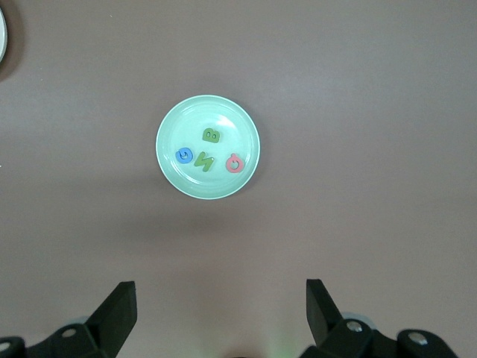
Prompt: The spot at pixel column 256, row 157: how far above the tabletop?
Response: 2.1 centimeters.

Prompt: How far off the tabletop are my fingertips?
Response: 42.3 centimeters.

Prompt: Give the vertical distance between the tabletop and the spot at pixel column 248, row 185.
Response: 0.0 centimeters.

